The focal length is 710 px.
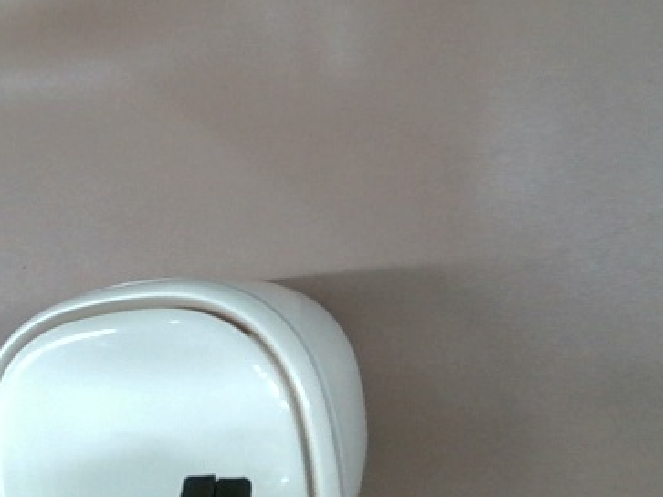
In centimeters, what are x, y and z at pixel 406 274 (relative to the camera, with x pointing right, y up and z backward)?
(3.7, -1.4, -36.4)

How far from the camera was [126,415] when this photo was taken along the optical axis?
23.3 cm

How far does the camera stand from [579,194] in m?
0.35

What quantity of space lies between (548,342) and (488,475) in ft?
0.24

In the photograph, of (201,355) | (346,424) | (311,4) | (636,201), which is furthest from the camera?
(311,4)

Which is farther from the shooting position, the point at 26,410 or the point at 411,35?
the point at 411,35

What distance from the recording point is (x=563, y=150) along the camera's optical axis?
353 millimetres

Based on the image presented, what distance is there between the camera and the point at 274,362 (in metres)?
0.23

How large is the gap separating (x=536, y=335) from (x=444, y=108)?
0.12m

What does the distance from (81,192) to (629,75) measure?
29.2 cm

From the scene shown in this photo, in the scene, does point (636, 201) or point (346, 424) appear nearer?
point (346, 424)

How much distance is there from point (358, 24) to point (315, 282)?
0.14 meters

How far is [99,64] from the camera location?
1.286ft

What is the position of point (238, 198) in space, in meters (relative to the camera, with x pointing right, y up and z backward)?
(-0.051, 0.027, -0.378)

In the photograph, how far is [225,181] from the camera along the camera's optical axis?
380 mm

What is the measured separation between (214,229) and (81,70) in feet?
0.40

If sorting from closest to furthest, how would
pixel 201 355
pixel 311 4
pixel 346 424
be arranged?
pixel 201 355 < pixel 346 424 < pixel 311 4

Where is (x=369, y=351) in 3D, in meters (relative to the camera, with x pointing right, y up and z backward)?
(0.019, -0.053, -0.367)

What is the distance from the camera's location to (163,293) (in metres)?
0.24

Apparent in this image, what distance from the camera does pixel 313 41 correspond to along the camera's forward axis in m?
0.37

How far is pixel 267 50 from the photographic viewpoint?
377 mm

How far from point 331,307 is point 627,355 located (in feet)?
0.47
